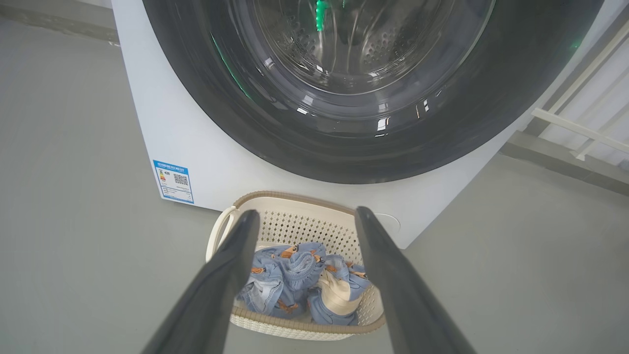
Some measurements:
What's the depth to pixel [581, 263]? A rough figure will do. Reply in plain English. From the lens, pixel [581, 263] is about 74 centimeters away.
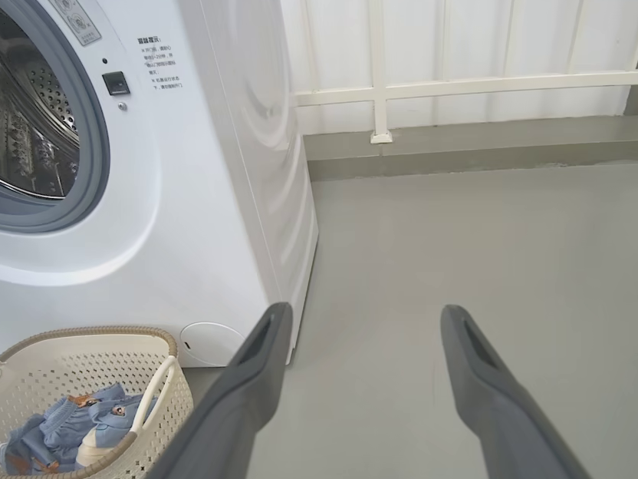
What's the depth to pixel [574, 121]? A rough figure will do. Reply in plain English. From the lens, pixel [574, 121] is about 115 centimeters away.
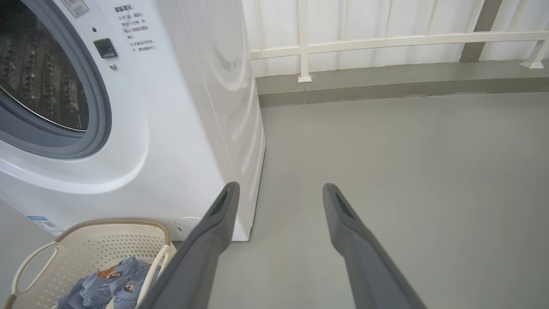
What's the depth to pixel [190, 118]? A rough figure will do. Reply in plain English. From the lens, pixel [190, 118] is about 29 centimeters away.
